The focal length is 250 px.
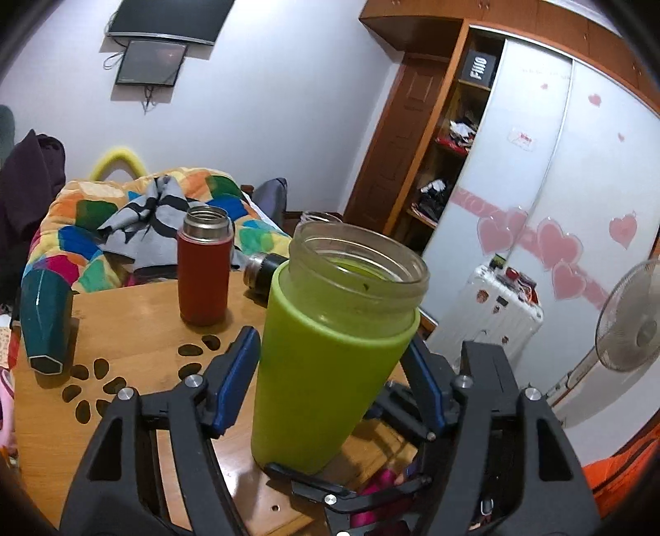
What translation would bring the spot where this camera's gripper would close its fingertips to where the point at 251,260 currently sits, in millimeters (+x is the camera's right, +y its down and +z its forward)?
(-106, -44, 198)

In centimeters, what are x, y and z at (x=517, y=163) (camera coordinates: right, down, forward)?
(101.2, -56.5, 101.6)

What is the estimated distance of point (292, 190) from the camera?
2.220 metres

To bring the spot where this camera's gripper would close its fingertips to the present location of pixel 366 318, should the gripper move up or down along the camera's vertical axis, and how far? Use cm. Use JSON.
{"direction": "up", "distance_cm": 1.8}

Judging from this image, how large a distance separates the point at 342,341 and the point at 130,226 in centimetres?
59.0

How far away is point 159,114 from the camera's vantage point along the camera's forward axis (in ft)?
3.611

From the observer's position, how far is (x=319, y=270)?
80 mm

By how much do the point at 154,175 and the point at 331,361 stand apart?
43.38 inches

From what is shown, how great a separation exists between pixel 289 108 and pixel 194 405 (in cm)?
209.6

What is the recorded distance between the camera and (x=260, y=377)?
115 millimetres

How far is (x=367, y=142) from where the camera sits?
94.76 inches

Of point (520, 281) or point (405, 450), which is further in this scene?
point (520, 281)

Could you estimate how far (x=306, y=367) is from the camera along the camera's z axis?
0.089m

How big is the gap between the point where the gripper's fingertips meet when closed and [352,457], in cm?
14.2

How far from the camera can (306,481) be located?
0.377 feet

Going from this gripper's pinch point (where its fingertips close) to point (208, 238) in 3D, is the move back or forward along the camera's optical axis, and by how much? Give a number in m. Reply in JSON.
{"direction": "forward", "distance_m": 0.092}

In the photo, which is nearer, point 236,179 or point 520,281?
point 520,281

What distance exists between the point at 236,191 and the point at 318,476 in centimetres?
94.6

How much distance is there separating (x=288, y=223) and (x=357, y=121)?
1221 mm

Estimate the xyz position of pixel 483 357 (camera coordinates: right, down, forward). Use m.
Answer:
(0.086, 0.051, 0.118)

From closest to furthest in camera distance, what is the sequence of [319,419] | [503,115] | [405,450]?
[319,419], [405,450], [503,115]

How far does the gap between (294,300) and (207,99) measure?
1799 mm

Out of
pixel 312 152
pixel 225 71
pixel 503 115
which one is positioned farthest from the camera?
pixel 312 152

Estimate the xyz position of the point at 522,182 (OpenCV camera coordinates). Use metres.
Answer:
(1.028, -0.452, 1.021)

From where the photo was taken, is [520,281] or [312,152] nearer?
[520,281]

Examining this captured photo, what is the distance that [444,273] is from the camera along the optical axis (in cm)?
143.1

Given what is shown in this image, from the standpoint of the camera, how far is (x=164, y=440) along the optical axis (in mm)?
135
